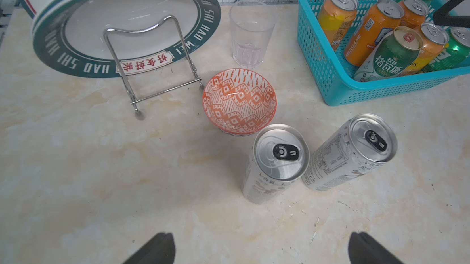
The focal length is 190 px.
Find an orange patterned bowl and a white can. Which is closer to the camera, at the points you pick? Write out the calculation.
Orange patterned bowl: pixel (239, 97), depth ≈ 34.5 cm
White can: pixel (360, 148), depth ≈ 19.1 cm
Depths: 19.1 < 34.5
Closer to the camera: white can
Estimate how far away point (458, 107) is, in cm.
44.3
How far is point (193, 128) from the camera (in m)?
0.322
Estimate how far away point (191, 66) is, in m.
0.317
